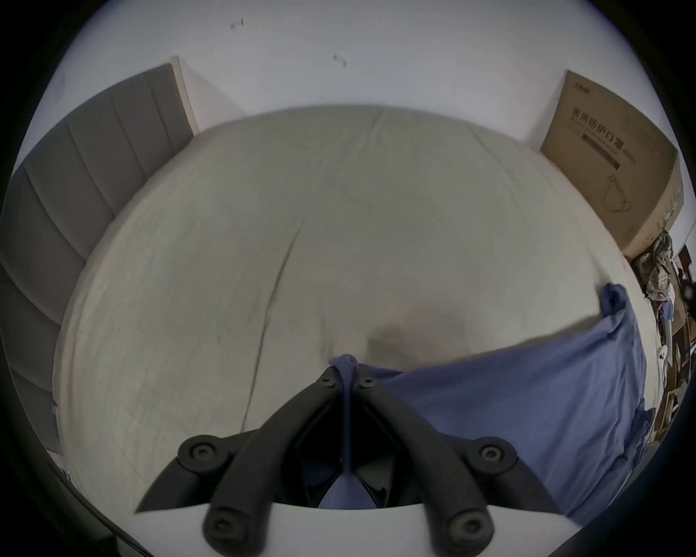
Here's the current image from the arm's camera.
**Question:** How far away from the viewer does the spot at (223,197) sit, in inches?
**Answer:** About 9.2 in.

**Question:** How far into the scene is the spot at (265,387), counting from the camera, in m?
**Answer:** About 0.121 m.

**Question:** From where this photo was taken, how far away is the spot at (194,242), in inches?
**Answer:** About 7.5 in.

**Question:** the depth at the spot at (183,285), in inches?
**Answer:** About 6.4 in.

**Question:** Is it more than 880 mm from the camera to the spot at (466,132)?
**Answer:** No.

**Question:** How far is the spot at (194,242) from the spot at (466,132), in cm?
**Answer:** About 69.3 cm.

